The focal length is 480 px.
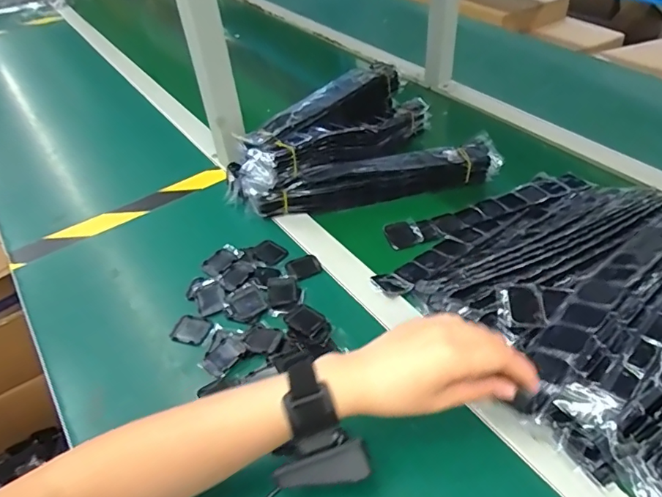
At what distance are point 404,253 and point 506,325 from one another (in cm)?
18.5

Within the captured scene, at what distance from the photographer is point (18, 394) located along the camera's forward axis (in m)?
0.783

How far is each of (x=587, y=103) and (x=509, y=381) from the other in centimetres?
77.1

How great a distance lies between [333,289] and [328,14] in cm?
132.0

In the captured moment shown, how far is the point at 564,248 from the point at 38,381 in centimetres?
80.1

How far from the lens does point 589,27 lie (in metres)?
1.712

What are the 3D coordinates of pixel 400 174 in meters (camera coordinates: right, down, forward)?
(0.096, -0.101, 0.642)

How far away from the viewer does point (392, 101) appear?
81.3 cm

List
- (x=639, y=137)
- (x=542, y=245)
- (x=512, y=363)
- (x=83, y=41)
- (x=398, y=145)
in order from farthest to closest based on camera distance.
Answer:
1. (x=83, y=41)
2. (x=639, y=137)
3. (x=398, y=145)
4. (x=542, y=245)
5. (x=512, y=363)

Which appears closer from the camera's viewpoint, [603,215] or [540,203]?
[603,215]

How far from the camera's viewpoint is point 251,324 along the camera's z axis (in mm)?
517

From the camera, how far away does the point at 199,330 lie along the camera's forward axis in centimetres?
52.0

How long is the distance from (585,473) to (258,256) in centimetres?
40.4

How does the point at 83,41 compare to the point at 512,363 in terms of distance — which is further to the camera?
the point at 83,41

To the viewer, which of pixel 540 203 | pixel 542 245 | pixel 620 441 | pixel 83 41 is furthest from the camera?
pixel 83 41

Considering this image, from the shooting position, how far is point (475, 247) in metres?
0.578

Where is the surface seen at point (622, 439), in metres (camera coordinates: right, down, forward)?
(0.238, 0.156, 0.376)

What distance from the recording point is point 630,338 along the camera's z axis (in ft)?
1.285

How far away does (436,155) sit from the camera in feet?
2.138

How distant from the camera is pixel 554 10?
1742 mm

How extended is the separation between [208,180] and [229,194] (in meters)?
0.087

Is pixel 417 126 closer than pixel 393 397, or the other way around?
pixel 393 397

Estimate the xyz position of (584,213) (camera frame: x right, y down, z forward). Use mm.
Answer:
(313, -43, 570)
